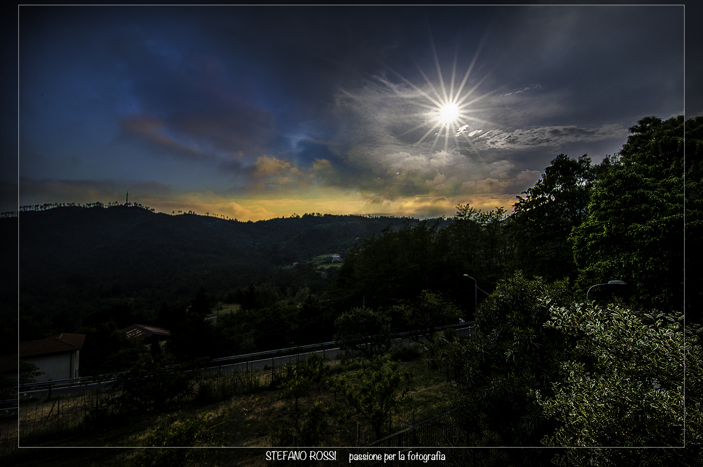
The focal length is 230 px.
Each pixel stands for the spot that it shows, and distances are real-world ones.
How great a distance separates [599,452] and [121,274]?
18142 millimetres

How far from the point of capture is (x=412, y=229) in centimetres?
1838

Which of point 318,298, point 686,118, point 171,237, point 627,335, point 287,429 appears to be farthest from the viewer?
point 318,298

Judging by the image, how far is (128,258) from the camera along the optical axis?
1218 cm

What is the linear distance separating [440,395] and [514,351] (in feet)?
14.1

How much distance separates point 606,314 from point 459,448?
3795mm

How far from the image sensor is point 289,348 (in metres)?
12.9

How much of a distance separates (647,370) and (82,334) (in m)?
16.9

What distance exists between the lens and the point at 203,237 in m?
15.2

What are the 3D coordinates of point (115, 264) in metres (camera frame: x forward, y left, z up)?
(11.58, 12.03, -1.57)

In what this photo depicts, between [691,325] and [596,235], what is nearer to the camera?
[691,325]

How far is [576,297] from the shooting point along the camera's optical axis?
4.75m

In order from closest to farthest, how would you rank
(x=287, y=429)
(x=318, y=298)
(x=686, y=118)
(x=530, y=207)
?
(x=287, y=429) → (x=686, y=118) → (x=530, y=207) → (x=318, y=298)

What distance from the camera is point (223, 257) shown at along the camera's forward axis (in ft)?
55.0

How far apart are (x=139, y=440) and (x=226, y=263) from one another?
14.1 m

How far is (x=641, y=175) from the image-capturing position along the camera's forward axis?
267 inches

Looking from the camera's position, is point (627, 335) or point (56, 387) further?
point (56, 387)

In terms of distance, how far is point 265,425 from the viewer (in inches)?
211

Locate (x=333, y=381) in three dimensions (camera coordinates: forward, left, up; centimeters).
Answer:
(481, 38, -315)

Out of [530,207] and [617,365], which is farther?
[530,207]

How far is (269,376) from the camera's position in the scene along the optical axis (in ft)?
26.9

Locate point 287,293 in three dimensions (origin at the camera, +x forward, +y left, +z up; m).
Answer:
(25.16, 7.15, -6.68)

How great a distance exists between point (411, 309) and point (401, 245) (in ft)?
23.7
